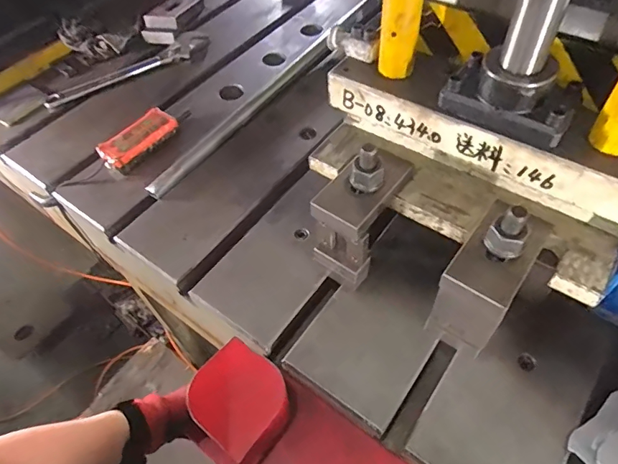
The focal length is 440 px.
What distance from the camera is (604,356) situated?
2.046 feet

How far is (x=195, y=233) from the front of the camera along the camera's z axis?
816 mm

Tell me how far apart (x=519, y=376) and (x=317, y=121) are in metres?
0.64

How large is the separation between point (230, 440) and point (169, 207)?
0.47 meters

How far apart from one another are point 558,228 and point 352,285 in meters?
0.30

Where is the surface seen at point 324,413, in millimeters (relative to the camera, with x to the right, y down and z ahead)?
(22, 258, 628)

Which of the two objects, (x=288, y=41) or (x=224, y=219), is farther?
(x=288, y=41)

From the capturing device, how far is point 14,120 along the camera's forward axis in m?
1.08

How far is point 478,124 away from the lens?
558 millimetres

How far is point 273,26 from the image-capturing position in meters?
1.26

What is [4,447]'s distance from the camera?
0.41 metres

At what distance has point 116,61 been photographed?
1227mm

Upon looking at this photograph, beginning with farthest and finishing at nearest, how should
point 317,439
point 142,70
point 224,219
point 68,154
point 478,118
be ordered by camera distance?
point 142,70 → point 68,154 → point 224,219 → point 317,439 → point 478,118

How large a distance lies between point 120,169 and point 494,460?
2.710ft

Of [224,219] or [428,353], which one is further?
[224,219]

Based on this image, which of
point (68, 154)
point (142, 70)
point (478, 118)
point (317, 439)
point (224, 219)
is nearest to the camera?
point (478, 118)

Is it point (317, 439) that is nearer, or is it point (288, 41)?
point (317, 439)

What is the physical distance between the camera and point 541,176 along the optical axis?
0.55m

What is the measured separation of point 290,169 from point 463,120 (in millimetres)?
398

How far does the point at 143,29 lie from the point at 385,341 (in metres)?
1.04

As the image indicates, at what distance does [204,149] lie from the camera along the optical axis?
946 mm

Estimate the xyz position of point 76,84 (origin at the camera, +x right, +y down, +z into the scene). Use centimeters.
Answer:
(-59.9, -38.0, 113.9)

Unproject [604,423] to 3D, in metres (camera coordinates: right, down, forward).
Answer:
(0.368, 0.238, 0.549)
